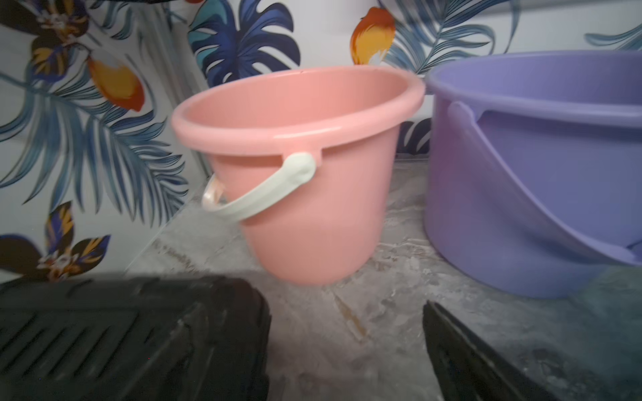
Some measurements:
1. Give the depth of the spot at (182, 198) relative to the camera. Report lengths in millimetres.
429 millimetres
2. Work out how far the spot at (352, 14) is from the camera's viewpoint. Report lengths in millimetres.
362 millimetres
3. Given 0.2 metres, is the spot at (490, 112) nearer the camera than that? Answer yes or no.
Yes
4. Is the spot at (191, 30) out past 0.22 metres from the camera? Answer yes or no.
Yes
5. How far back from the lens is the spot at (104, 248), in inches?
12.2 inches
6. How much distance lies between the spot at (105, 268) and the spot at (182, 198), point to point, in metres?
0.151 metres
